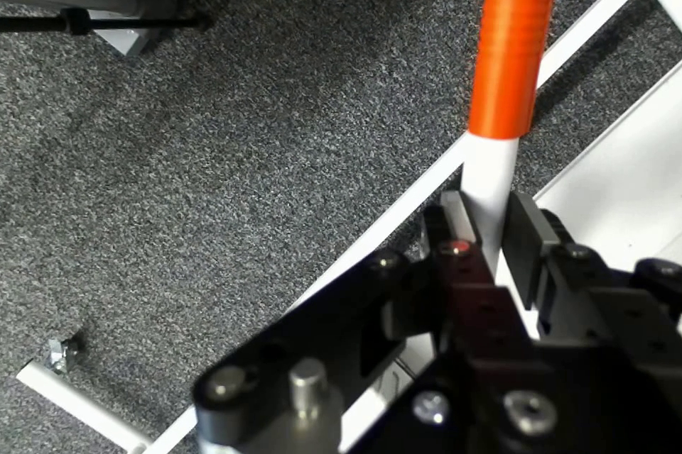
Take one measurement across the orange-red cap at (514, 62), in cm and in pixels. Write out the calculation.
Physical size ≈ 1.9 cm
Endpoints: (477, 58), (539, 66)
Apparent size = √((539 − 477)² + (66 − 58)²) = 63 px
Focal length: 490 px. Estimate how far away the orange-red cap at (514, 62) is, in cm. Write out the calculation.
Depth = focal length × physical size / apparent size = 490 × 1.9 / 63 = 14.8 cm
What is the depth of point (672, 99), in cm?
24.6
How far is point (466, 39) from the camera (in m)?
0.868
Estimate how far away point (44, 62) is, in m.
0.869
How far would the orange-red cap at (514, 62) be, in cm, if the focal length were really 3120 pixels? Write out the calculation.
Depth = focal length × physical size / apparent size = 3120 × 1.9 / 63 = 94.1 cm
